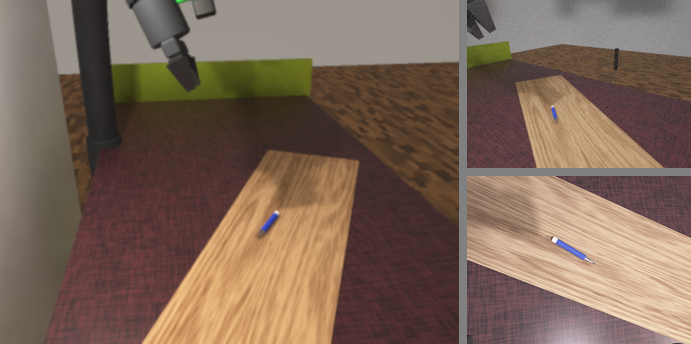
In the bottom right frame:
The depth at the surface at x=670, y=250 is 0.42 m.
The depth at the pen at pixel x=571, y=250 is 0.36 m.
The depth at the surface at x=570, y=186 is 0.40 m.
